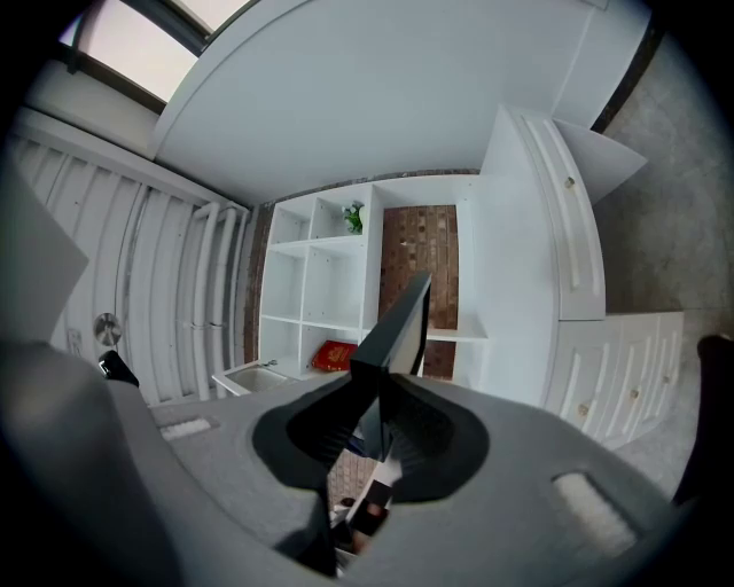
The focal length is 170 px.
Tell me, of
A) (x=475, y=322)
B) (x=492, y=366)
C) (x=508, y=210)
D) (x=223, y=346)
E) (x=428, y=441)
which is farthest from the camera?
(x=223, y=346)

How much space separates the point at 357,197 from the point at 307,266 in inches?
18.93

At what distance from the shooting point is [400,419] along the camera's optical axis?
0.089 metres

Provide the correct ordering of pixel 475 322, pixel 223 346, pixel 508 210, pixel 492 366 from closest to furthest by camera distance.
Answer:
pixel 508 210 < pixel 492 366 < pixel 475 322 < pixel 223 346

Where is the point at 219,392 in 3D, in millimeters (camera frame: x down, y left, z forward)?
(929, 1362, 1155)

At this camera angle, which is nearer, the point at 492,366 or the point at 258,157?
the point at 492,366

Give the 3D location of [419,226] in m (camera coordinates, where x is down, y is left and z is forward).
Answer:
(-0.413, -0.322, 1.039)

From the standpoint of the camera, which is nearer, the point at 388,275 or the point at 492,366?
the point at 492,366

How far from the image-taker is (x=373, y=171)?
1138 millimetres

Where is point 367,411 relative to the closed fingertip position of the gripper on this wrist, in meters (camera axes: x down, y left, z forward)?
(0.026, -0.006, -0.006)

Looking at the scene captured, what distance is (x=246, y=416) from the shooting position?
0.050 metres

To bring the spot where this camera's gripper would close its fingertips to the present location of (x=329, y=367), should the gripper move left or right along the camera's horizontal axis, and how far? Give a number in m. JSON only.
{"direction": "left", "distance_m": 0.197}

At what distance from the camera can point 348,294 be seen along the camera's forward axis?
42.47 inches

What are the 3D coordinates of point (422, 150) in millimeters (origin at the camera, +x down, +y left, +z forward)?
(-888, -341, 890)

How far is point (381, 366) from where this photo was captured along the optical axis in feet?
0.290

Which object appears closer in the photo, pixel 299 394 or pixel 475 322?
pixel 299 394

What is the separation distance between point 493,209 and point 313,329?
1049mm

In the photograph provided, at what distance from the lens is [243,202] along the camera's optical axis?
1521 millimetres

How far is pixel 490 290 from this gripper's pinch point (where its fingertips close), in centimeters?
71.5

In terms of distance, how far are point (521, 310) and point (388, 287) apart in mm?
751

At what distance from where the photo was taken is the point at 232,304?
1.350 meters

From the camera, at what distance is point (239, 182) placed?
119.0cm

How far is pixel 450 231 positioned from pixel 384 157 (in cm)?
65.7

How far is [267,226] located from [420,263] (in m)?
1.473

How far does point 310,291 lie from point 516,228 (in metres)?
0.942

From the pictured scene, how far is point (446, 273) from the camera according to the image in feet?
3.182

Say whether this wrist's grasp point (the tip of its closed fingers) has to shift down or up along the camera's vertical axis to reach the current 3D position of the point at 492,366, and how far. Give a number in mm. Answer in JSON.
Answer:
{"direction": "down", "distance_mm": 221}
